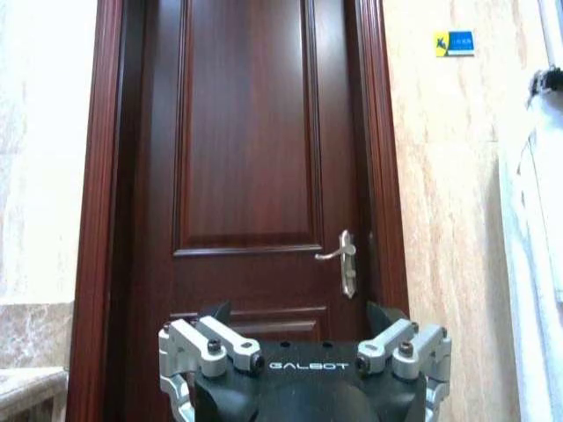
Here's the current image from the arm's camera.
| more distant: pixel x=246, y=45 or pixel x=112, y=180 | pixel x=246, y=45 |
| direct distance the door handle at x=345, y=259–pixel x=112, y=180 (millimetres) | 673 |
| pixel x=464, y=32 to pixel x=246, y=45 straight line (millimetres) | 691 |
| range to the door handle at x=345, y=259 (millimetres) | 845 |
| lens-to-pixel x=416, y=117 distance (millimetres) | 832 |
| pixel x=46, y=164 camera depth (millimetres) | 783 |
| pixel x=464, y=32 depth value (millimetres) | 878 |
